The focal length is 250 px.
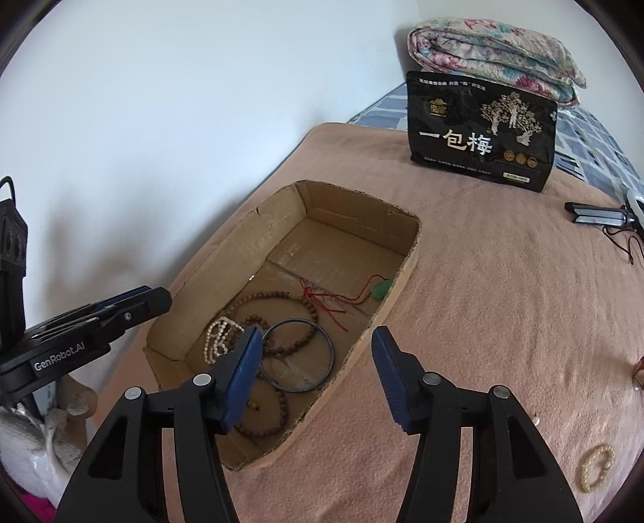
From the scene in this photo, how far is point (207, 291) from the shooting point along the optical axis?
25.1cm

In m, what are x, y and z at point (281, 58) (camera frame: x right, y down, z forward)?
(-0.067, -0.404, 0.352)

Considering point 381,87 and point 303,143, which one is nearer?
point 303,143

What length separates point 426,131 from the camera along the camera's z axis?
11.63 inches

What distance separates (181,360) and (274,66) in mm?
502

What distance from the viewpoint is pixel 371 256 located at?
0.263 metres

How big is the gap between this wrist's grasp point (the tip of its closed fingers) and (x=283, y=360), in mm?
108

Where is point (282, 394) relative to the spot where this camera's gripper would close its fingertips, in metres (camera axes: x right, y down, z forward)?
(-0.031, 0.077, 0.069)

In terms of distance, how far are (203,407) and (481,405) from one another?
9.2cm

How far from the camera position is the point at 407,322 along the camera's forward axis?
215mm

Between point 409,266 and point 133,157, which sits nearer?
point 409,266

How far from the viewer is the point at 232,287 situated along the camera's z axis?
0.274 meters

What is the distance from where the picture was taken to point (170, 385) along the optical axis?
7.05 inches

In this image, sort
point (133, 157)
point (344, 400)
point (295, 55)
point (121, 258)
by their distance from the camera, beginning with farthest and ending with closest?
1. point (295, 55)
2. point (121, 258)
3. point (133, 157)
4. point (344, 400)

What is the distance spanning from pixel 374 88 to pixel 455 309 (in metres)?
0.740

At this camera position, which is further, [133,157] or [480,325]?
[133,157]

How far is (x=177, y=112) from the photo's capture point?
26.4 centimetres

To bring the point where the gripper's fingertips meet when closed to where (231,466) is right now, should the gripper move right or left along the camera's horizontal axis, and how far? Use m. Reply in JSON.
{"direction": "left", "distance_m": 0.059}

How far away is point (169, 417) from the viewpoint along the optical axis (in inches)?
2.38

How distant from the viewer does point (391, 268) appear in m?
0.248

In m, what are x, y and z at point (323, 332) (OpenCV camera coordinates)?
(0.006, 0.061, 0.226)

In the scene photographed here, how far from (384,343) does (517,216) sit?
11.75 inches

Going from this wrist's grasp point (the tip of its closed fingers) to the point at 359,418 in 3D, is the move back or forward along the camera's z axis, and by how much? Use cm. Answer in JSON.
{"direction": "forward", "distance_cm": 4.7}

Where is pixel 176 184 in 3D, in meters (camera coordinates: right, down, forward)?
(-0.208, -0.123, 0.310)

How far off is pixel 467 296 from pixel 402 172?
0.728 ft

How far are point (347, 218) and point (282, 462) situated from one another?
0.849 feet

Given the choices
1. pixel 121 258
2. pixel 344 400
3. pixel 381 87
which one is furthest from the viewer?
pixel 381 87
